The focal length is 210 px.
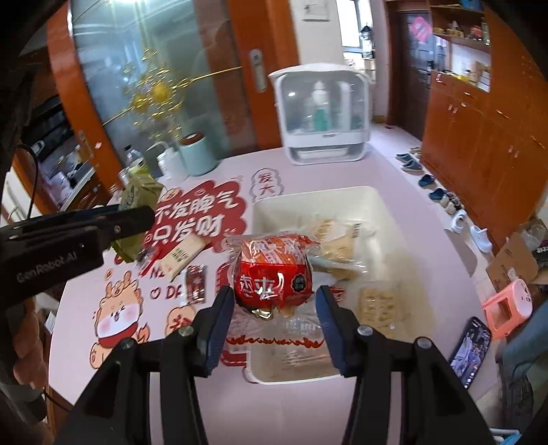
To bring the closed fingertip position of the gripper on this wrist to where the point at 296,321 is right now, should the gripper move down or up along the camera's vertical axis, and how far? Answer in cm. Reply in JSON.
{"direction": "down", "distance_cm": 2.1}

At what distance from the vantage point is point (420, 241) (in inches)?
14.84

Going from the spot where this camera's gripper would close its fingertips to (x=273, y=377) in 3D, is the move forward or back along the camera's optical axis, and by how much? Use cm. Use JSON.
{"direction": "forward", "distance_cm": 12.4}

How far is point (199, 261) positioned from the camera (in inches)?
17.21

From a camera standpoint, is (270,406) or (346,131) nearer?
(270,406)

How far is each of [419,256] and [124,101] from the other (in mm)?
1053

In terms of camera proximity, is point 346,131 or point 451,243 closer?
point 451,243

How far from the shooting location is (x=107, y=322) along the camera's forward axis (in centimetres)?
35.1

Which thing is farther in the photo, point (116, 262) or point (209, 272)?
point (116, 262)

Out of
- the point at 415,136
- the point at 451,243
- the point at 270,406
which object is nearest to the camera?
the point at 270,406

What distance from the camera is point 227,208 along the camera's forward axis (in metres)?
0.541

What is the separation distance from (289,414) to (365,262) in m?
0.299

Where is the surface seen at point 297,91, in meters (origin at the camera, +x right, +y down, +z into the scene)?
(0.062, -0.392, 0.469)

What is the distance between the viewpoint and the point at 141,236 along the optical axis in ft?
0.448

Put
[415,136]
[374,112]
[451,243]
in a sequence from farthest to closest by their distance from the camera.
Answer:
[374,112] → [415,136] → [451,243]

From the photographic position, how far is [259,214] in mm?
407

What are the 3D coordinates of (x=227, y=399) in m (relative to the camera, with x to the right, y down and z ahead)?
(-0.074, 0.257, 0.247)

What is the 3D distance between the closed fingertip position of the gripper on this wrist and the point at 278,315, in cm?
1.5

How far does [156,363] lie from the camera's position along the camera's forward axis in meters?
0.061

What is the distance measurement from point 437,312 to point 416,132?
9.897 ft

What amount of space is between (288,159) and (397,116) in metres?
3.028

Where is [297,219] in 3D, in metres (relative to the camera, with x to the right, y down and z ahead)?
(0.047, -0.034, 0.434)

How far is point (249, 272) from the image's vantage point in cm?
11.1

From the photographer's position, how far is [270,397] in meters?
0.245

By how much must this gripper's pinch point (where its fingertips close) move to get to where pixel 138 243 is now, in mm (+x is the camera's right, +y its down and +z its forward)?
(-105, -30, 6)

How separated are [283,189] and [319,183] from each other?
10.1 centimetres

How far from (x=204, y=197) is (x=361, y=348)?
1.969ft
